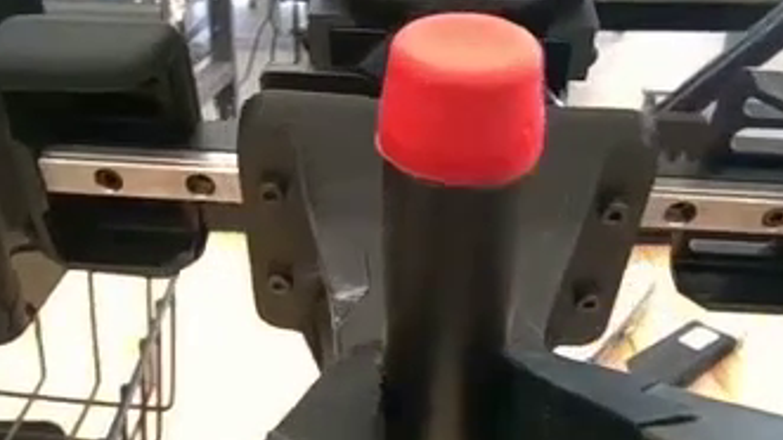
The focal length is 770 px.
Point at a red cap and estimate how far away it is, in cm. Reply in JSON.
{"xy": [457, 95], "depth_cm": 6.9}
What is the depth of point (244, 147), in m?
0.14
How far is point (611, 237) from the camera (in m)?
0.15
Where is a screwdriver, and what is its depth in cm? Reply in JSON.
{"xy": [438, 266], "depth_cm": 7.9}
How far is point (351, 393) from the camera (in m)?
0.09
